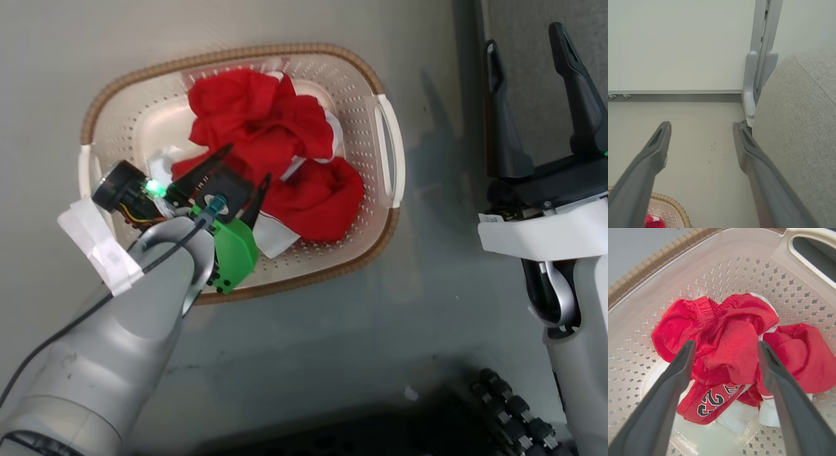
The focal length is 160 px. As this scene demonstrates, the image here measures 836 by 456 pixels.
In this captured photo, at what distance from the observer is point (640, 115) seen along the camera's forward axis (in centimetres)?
64.8

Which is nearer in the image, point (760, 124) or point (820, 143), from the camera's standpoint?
point (820, 143)

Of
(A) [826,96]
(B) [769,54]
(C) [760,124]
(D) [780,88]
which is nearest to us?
(A) [826,96]

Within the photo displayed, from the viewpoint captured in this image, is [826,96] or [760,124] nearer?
[826,96]

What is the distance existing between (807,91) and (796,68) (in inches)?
2.61

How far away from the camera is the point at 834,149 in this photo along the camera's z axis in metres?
0.172

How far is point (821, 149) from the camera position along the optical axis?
18.2 cm

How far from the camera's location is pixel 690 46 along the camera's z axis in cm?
54.7

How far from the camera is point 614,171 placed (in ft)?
1.485

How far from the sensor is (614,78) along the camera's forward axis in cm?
61.6

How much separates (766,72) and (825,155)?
0.480 m

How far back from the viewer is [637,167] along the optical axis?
69mm

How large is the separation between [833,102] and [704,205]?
36.5cm

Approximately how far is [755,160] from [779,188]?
0.059 ft

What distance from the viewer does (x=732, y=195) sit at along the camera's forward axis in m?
0.425

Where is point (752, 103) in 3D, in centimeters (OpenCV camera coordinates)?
(11.0, -4.1, 60.8)

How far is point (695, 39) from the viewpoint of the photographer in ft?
1.747

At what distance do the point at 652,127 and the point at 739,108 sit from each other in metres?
0.376

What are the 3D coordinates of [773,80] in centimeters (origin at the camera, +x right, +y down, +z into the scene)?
(10.2, -6.8, 33.5)

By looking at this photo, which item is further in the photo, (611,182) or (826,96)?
(611,182)

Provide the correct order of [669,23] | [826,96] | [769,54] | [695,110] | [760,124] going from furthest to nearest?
[695,110] → [769,54] → [669,23] → [760,124] → [826,96]

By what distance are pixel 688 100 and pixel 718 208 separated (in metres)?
0.482

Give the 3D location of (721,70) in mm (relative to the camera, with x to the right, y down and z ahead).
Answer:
(-3, -170, 614)
